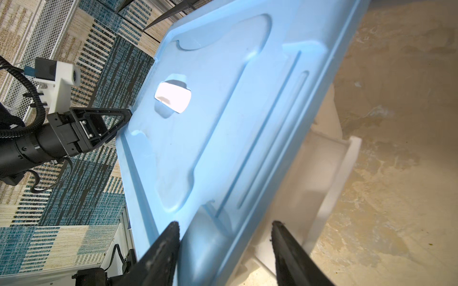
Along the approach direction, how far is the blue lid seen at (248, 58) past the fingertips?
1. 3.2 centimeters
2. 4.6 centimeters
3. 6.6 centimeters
3
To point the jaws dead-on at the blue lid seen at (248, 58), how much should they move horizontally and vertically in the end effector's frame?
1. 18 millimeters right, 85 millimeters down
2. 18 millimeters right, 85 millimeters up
2
